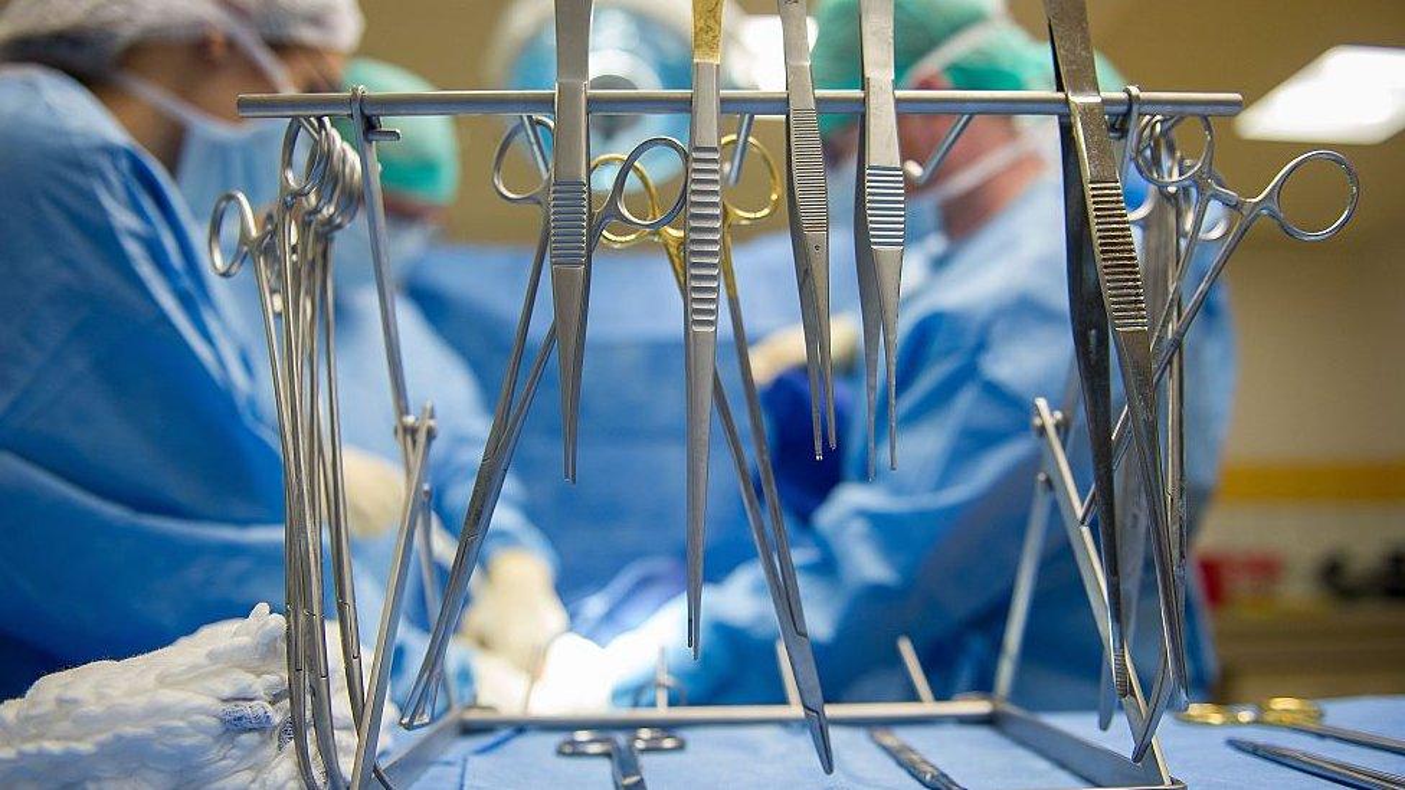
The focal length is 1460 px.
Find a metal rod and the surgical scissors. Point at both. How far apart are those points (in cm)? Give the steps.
Metal rod: at (727, 104), depth ~ 51.2 cm
Surgical scissors: at (757, 524), depth ~ 52.5 cm
Gap in the image plane ~ 14.9 cm
Depth gap = 52.5 - 51.2 = 1.3 cm
Distance = sqrt(gap in the image plane**2 + depth gap**2) = sqrt(14.9**2 + 1.3**2) = 15.0 cm
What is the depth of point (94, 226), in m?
0.690
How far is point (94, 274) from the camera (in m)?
0.690
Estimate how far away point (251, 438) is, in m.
0.725
